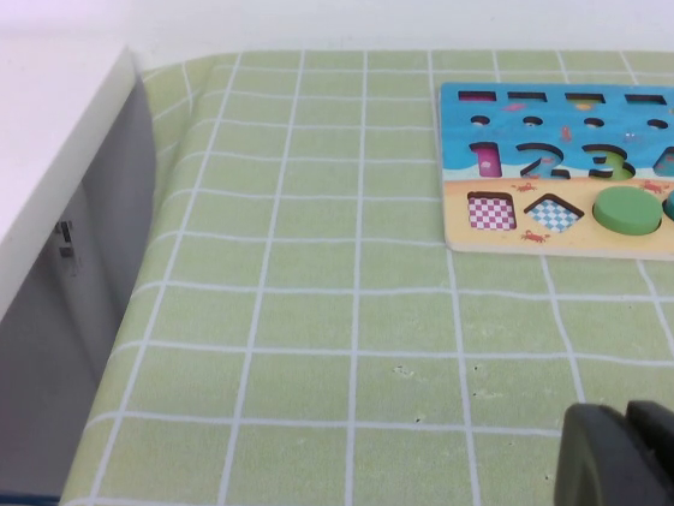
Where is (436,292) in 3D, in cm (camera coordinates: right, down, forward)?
(4.8, 1.9, 35.1)

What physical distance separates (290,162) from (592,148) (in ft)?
0.60

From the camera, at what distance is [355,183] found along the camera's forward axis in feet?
1.40

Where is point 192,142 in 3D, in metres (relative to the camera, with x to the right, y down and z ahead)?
(-0.091, -0.070, 0.466)

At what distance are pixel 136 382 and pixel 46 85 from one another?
0.30 metres

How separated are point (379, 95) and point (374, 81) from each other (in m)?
0.02

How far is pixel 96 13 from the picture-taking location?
1.893 ft

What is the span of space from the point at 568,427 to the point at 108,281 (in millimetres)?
620

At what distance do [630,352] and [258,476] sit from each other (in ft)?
0.55

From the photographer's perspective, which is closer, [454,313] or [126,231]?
[454,313]

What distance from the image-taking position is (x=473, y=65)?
54.5cm

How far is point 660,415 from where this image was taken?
10.6 centimetres

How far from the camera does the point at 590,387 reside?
0.999 feet

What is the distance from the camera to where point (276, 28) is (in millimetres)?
573

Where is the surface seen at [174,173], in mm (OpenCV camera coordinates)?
(-97, -48, 442)

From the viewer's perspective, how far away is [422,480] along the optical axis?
27.1cm

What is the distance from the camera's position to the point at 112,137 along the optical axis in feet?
2.00

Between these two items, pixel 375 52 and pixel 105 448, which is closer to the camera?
pixel 105 448

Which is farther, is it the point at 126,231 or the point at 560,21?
the point at 126,231

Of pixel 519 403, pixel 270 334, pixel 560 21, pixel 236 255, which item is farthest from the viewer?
pixel 560 21

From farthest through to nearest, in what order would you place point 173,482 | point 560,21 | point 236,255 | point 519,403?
point 560,21 > point 236,255 > point 519,403 > point 173,482

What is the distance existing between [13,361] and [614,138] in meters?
0.58

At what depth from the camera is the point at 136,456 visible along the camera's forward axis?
281 mm
